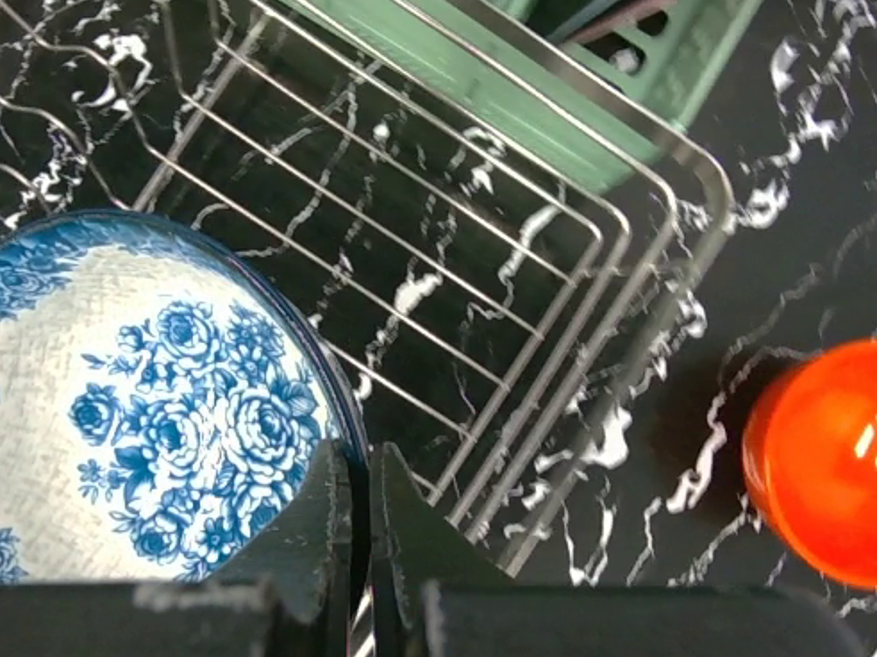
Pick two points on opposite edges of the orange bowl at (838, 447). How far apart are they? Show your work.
True size ≈ 10.5 cm
Opposite edges: (839, 347), (839, 579)
Size in the image = 579 - 347 = 232 px
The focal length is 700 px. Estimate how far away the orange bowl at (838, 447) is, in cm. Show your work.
Depth = focal length · true size / size in the image = 700 · 10.5 / 232 = 31.7 cm
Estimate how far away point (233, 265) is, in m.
0.149
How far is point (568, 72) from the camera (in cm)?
26.0
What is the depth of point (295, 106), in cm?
35.7
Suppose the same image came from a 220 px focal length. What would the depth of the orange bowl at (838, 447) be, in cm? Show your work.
Depth = focal length · true size / size in the image = 220 · 10.5 / 232 = 10.0 cm
